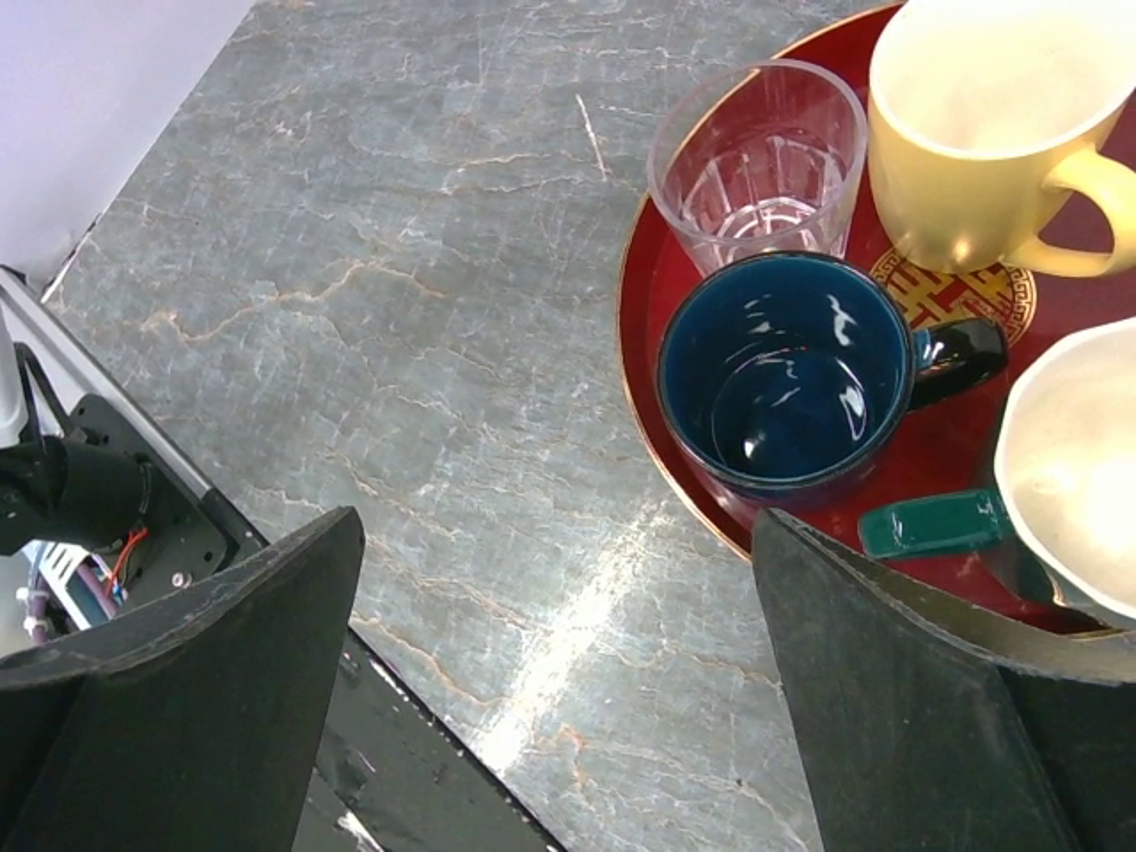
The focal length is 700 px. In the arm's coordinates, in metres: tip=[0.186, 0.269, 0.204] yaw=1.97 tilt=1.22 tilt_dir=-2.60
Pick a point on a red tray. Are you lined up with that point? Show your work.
Red tray: pixel (936, 453)
Spot straight below the gripper: (710, 599)
Error right in the image ≈ 0.102 m
Error up in the image ≈ 0.056 m
Image right, in the arm's axes = (cos(yaw), sin(yaw)) = (cos(1.97), sin(1.97)) = (-0.389, 0.921)
Image up, in the arm's axes = (-sin(yaw), cos(yaw)) = (-0.921, -0.389)
Move = error right · image right + error up · image up = 0.102 · (-0.389, 0.921) + 0.056 · (-0.921, -0.389) = (-0.091, 0.072) m
Goal = tip + move = (0.186, 0.269) + (-0.091, 0.072) = (0.095, 0.341) m
Distance to move = √((-0.091)² + 0.072²) = 0.116 m
Lined up (within 0.02 m)? 0.116 ≥ 0.02, so no
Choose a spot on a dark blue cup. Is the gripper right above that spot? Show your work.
Dark blue cup: pixel (794, 364)
Spot straight below the gripper: (710, 599)
Error right in the image ≈ 0.049 m
Error up in the image ≈ 0.100 m
Image right, in the arm's axes = (cos(yaw), sin(yaw)) = (cos(1.97), sin(1.97)) = (-0.389, 0.921)
Image up, in the arm's axes = (-sin(yaw), cos(yaw)) = (-0.921, -0.389)
Move = error right · image right + error up · image up = 0.049 · (-0.389, 0.921) + 0.100 · (-0.921, -0.389) = (-0.111, 0.006) m
Goal = tip + move = (0.186, 0.269) + (-0.111, 0.006) = (0.075, 0.275) m
Distance to move = √((-0.111)² + 0.006²) = 0.111 m
Lined up (within 0.02 m)? 0.111 ≥ 0.02, so no
